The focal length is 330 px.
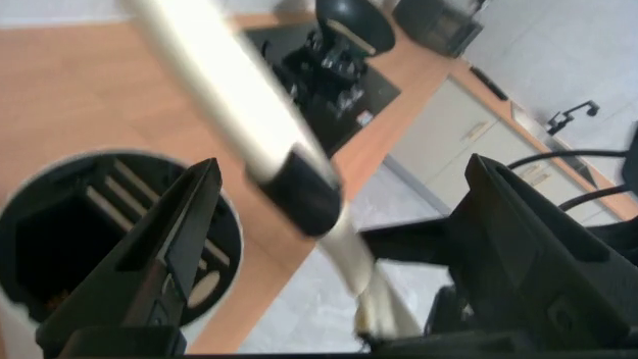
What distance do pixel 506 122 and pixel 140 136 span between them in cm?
188.3

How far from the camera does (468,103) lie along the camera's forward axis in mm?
1891

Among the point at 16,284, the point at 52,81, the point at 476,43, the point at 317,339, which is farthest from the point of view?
the point at 476,43

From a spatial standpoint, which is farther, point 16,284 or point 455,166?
point 455,166

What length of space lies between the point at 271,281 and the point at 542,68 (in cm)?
225.3

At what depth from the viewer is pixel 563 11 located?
1.86 meters

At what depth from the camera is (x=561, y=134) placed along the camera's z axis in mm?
2080

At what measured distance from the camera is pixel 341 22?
40.92 inches

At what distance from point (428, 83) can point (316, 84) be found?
2.614 ft

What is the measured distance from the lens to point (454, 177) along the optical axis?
2097 mm

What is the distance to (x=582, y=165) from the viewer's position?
1850mm

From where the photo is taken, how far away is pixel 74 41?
0.54 metres

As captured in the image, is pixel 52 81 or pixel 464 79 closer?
pixel 52 81

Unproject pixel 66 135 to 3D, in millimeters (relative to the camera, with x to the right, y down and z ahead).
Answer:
(-350, -62, 458)

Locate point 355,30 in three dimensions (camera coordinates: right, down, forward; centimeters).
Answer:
(11.5, -47.2, 104.8)

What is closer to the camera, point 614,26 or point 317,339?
point 317,339

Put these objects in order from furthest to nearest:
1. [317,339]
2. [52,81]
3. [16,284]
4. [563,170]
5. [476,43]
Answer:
[476,43] > [563,170] > [317,339] > [52,81] > [16,284]

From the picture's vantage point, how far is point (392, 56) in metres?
1.41

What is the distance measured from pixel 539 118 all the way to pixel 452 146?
0.64 meters

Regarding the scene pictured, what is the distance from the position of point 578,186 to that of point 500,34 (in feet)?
3.34

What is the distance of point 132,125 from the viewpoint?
0.53 meters

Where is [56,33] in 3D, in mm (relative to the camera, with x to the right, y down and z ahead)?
(-417, -233, 525)

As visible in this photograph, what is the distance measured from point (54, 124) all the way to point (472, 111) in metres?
1.93
